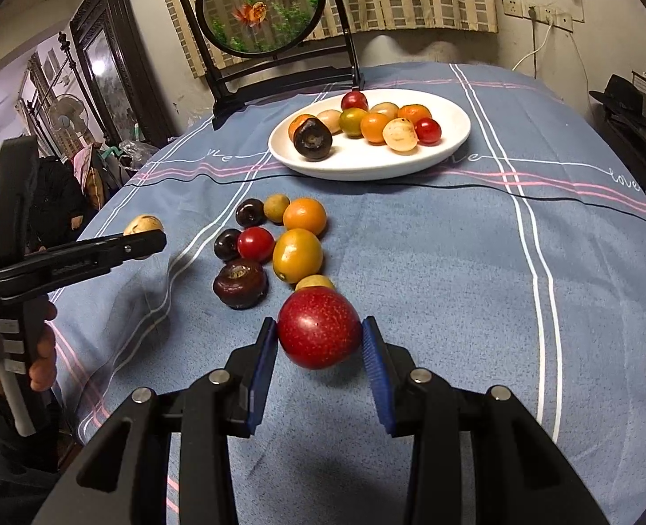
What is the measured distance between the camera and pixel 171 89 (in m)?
1.247

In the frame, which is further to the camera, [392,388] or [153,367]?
[153,367]

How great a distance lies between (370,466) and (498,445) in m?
0.093

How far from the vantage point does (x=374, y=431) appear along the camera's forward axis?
0.127 metres

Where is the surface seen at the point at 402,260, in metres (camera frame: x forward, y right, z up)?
(0.193, 0.058, 0.001)

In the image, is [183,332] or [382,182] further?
[382,182]

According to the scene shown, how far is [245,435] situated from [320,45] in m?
1.247

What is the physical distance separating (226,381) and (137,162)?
1468mm

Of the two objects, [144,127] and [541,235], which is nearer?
[541,235]

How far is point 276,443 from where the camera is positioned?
131 millimetres

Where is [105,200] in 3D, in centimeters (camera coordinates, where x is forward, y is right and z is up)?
(149.9, -159.7, 44.4)

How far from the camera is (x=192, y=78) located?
1173 millimetres

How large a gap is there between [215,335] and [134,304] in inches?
4.85

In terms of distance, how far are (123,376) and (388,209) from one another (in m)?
0.278

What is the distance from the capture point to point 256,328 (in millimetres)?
188

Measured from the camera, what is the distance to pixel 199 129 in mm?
567

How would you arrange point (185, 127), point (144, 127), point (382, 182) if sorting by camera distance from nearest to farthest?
1. point (382, 182)
2. point (144, 127)
3. point (185, 127)

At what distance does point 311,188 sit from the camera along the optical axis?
0.935 ft

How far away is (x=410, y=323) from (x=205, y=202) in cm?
27.6

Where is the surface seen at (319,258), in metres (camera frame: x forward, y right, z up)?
(0.193, -0.003, 0.003)

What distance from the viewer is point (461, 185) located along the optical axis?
226mm

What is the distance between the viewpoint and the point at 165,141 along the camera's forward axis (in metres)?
1.357

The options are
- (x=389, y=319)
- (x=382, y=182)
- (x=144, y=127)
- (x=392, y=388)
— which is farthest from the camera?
(x=144, y=127)
